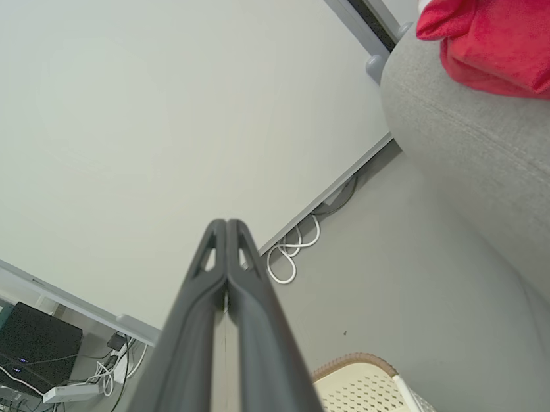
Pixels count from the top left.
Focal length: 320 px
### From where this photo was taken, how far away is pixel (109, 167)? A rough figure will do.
69cm

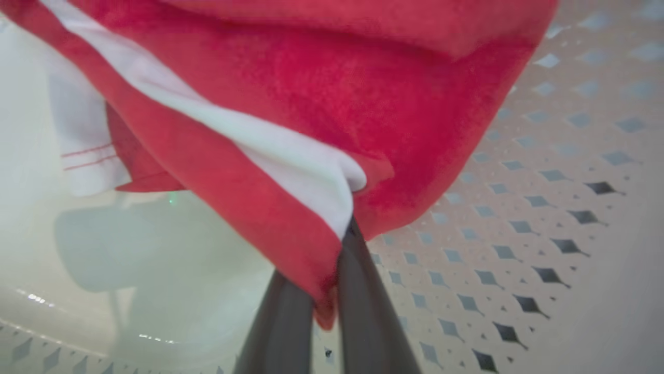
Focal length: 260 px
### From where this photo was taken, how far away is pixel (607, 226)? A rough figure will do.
7cm

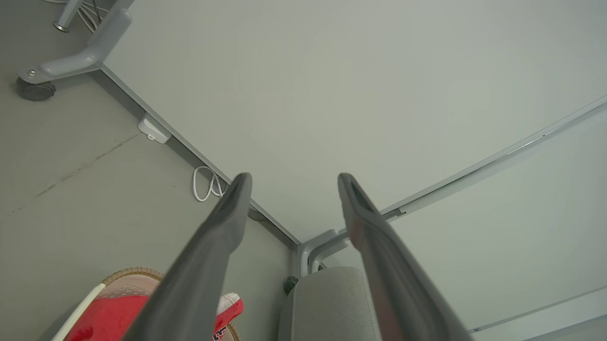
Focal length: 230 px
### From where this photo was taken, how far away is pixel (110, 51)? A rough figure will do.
60cm

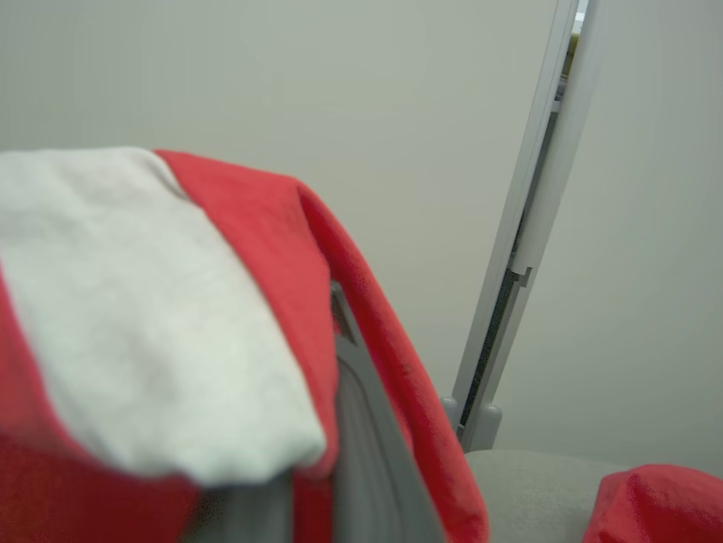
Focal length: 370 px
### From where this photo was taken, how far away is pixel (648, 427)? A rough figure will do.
71cm

